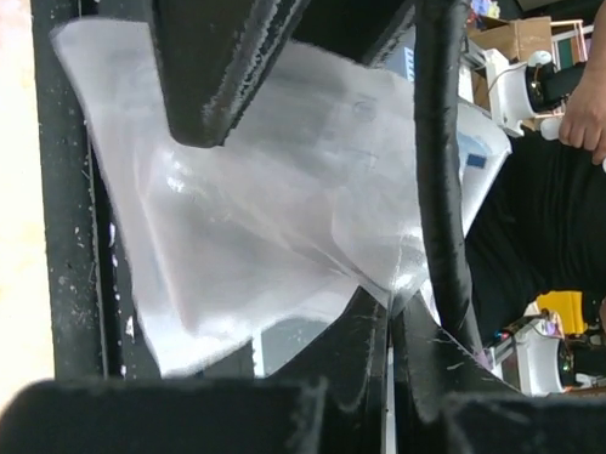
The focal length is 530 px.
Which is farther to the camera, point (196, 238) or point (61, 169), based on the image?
point (61, 169)

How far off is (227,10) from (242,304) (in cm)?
7.5

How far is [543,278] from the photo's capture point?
1071 mm

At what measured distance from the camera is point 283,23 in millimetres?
88

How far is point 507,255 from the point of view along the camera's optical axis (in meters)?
1.018

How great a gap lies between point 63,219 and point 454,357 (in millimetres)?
323

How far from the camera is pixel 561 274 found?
104.8 cm

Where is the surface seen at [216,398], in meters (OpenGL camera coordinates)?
(-0.005, -0.011, -0.035)

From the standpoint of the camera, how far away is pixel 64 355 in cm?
34.8

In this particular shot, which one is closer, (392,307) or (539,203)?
(392,307)

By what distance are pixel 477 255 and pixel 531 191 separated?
18.8cm

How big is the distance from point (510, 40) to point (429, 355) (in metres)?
2.644

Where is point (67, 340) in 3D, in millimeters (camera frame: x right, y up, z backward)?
(-143, -70, -350)

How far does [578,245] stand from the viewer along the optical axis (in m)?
0.993

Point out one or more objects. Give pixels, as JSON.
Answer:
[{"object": "clear pouch", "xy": [266, 211]}]

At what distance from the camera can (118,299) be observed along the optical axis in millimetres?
370

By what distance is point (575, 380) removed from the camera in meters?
0.956

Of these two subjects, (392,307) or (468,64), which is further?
(468,64)
